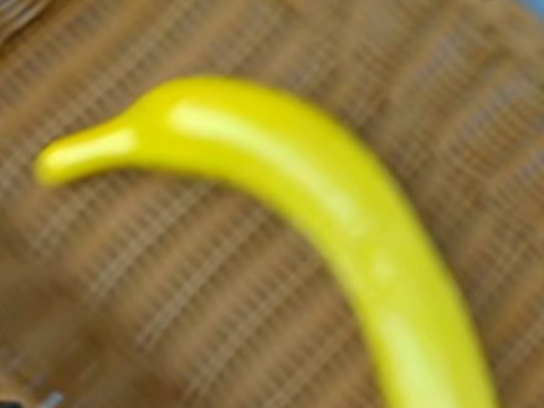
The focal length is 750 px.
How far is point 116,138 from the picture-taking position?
0.799 feet

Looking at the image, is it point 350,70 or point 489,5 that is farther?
point 350,70

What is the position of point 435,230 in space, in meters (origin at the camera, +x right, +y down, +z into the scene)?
(0.058, 0.009, 0.262)

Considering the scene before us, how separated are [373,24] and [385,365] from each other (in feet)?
0.36

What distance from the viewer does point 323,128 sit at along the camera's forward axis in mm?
233

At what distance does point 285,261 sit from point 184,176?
45 millimetres

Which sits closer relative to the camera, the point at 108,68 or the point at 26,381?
the point at 26,381

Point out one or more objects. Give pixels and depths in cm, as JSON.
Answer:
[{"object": "tan basket", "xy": [158, 330], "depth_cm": 25.4}]

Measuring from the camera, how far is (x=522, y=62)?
221mm

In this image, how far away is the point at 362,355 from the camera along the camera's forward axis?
0.840 ft

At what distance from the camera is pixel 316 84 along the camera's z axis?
26.6 cm

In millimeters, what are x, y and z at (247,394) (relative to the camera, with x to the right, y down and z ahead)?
(-8, 65, 254)

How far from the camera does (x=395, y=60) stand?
252 millimetres

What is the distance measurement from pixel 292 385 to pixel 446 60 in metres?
0.12

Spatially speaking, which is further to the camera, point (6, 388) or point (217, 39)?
point (217, 39)

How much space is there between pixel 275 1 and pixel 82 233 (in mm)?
104

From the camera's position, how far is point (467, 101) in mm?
243

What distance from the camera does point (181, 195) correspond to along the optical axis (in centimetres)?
25.8
